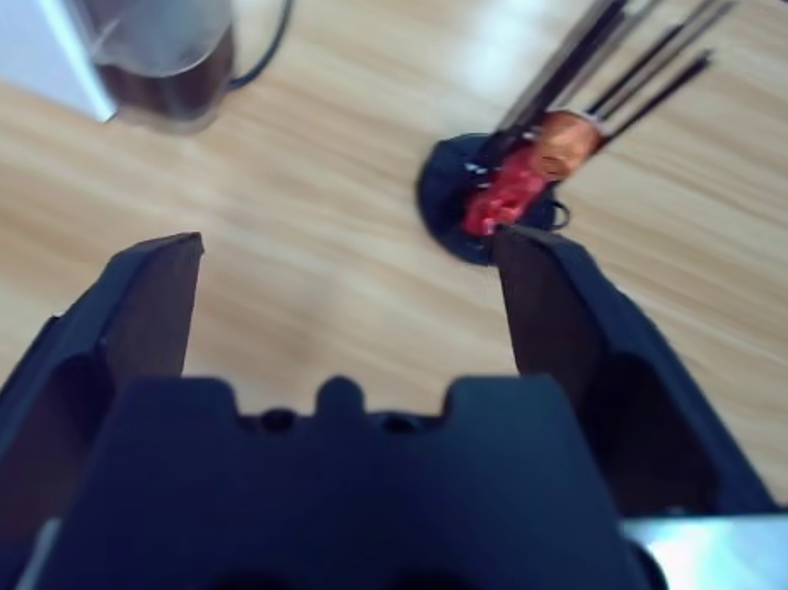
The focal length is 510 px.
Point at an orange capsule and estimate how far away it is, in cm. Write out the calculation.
Pixel: (568, 140)
Edge pixels: (549, 179), (579, 112)
Size in pixels = √((579 - 549)² + (179 - 112)²) = 73 px
Real size ≈ 3.7 cm
Depth = focal length · real size / size in pixels = 510 · 3.7 / 73 = 25.8 cm
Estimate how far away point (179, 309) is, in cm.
11.1
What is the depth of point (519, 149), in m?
0.29
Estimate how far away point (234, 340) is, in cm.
34.5
